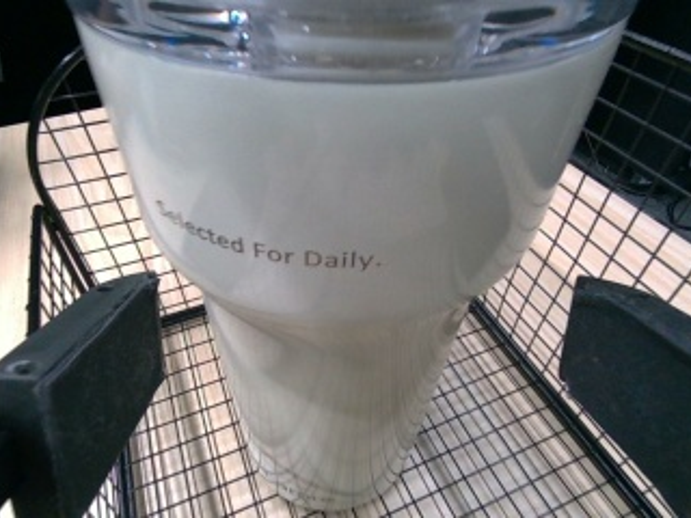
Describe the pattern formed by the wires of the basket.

The thin black wires cross to form a grid of small openings.

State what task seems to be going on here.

Placing or picking up a cup in a basket

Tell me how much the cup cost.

Can't tell from the photo

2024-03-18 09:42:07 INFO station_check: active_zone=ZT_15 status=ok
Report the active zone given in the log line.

The active zone is ZT_15.

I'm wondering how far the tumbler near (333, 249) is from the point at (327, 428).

about 8.0 cm

